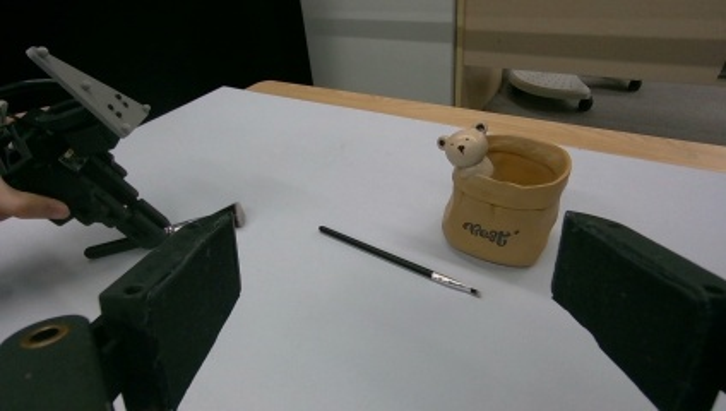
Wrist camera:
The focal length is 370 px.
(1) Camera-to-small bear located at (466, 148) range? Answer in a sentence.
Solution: The small bear located at (466, 148) is at a depth of 24.0 cm.
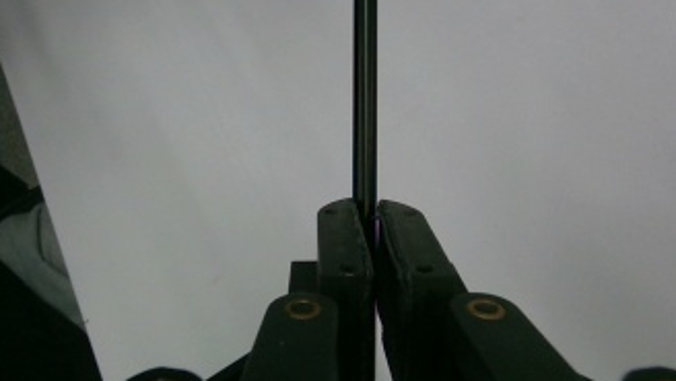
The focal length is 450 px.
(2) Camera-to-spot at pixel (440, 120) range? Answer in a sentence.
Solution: The spot at pixel (440, 120) is at a depth of 23.8 cm.
